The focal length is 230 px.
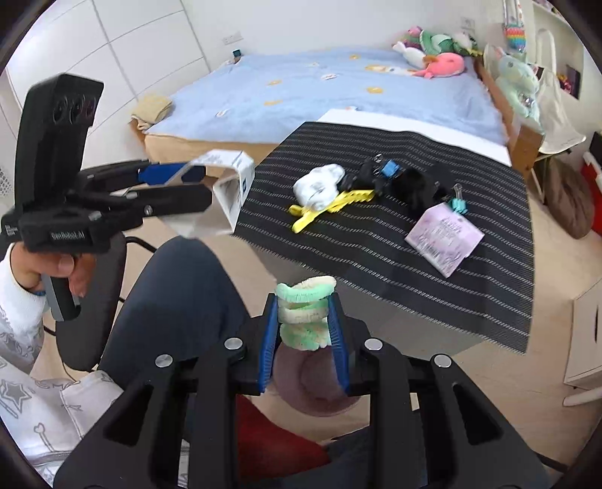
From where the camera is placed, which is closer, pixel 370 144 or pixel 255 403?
pixel 370 144

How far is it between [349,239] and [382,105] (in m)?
0.503

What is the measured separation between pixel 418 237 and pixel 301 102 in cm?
65.8

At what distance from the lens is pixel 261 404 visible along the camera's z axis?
22.14 inches

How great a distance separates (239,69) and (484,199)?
1.781 metres

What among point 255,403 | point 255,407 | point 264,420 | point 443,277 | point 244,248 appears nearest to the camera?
point 443,277

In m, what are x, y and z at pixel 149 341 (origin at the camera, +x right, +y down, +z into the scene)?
(-0.178, 0.114, 0.213)

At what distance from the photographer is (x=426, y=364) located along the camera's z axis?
69 mm

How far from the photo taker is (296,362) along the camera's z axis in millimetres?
549

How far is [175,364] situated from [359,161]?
12.96 inches

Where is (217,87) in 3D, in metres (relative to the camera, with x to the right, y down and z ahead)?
(-0.520, -0.985, 1.139)

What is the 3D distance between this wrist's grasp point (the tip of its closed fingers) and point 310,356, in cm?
53.6

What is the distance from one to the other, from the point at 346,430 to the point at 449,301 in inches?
21.21

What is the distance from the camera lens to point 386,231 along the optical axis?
9.35 inches

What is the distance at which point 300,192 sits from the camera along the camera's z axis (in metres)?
0.252

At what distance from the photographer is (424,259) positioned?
209 mm

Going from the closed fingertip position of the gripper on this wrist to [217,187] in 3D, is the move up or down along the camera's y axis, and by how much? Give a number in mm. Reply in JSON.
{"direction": "up", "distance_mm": 71}

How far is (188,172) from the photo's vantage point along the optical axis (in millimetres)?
158

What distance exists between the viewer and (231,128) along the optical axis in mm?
721

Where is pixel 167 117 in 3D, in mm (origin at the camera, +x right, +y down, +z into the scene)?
(-814, -773, 1091)

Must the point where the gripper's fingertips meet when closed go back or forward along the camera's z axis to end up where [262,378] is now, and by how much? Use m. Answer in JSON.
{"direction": "back", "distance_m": 0.062}

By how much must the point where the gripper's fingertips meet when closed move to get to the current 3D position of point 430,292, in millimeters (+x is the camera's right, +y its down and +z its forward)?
(120, 9, 59)

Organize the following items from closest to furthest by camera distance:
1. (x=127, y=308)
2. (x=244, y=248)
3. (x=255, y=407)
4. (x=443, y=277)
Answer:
(x=443, y=277), (x=127, y=308), (x=255, y=407), (x=244, y=248)

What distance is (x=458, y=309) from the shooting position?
0.561ft

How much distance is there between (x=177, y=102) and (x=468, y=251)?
1.640m

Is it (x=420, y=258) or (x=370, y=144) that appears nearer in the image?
(x=420, y=258)

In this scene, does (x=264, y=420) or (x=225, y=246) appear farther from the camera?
(x=225, y=246)
